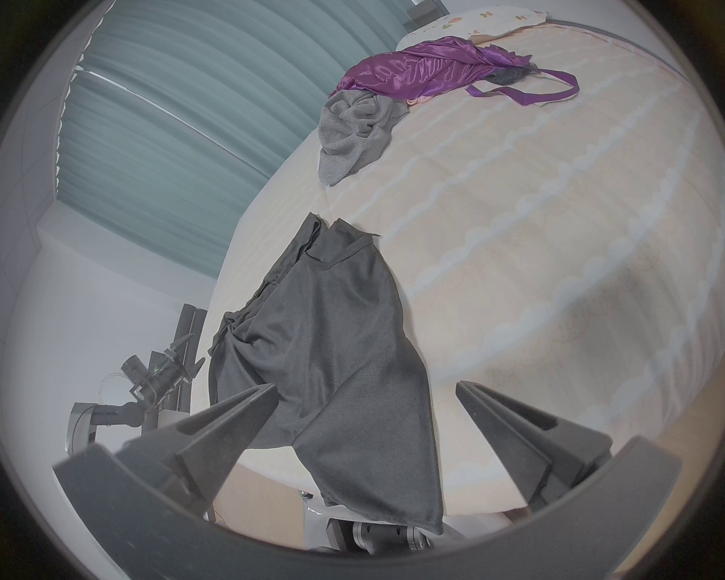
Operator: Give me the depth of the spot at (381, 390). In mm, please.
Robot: approx. 151 mm
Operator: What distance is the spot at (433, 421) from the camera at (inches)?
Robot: approx. 4.8 in
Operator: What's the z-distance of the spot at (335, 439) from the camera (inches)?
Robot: approx. 6.1 in
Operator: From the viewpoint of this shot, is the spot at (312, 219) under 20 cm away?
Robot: no
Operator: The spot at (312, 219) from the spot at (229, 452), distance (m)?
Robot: approx. 0.350 m
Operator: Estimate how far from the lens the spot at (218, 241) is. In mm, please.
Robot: approx. 1805 mm
